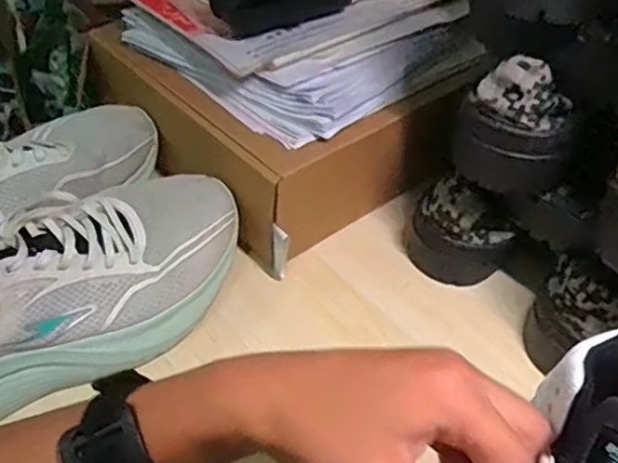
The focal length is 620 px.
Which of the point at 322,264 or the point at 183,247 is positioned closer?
the point at 183,247

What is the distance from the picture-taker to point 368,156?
469 millimetres

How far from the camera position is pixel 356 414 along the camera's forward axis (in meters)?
0.242

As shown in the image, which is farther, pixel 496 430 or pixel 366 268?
pixel 366 268

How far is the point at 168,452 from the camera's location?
252 millimetres

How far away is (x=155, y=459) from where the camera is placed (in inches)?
9.93

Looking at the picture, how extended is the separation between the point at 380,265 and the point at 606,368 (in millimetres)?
205

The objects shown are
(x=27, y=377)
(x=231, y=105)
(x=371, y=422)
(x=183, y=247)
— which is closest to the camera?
(x=371, y=422)

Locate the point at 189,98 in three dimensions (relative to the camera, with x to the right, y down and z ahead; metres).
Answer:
(-0.095, -0.105, 0.491)

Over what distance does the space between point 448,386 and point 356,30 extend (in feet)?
1.105

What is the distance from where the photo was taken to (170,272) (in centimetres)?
39.7

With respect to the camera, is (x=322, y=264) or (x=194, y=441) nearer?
(x=194, y=441)

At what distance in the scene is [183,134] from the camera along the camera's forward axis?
1.610 ft

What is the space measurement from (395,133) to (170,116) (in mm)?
178

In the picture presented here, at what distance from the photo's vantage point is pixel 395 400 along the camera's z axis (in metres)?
0.242

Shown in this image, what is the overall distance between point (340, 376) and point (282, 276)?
0.210 m

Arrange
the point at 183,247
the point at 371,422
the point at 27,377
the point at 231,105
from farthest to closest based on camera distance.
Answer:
the point at 231,105
the point at 183,247
the point at 27,377
the point at 371,422

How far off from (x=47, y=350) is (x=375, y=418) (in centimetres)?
21.2

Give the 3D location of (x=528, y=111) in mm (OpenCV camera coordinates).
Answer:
(121, -66, 360)

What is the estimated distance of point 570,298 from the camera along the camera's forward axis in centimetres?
38.8

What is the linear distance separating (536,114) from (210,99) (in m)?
0.235

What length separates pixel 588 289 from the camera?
377 mm

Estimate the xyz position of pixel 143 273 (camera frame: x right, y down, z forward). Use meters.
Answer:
(-0.107, 0.027, 0.396)
